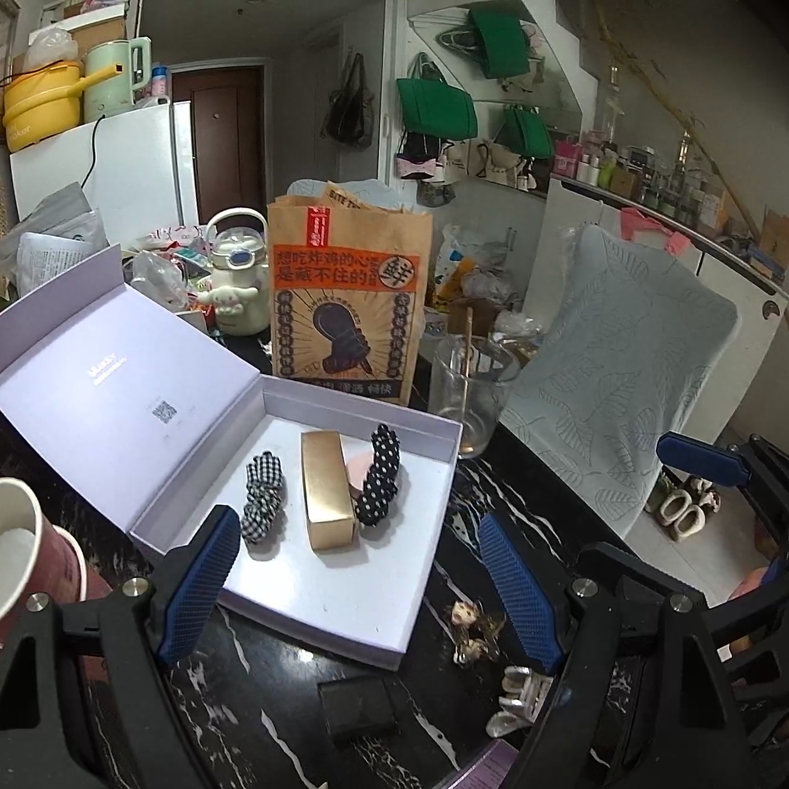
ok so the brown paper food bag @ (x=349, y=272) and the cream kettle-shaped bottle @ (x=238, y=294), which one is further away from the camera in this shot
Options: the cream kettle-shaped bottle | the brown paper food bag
the cream kettle-shaped bottle
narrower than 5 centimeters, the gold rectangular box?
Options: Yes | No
Yes
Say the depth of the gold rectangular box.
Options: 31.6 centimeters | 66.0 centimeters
31.6 centimeters
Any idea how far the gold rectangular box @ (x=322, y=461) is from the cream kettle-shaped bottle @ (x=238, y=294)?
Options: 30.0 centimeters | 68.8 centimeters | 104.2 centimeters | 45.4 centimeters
30.0 centimeters
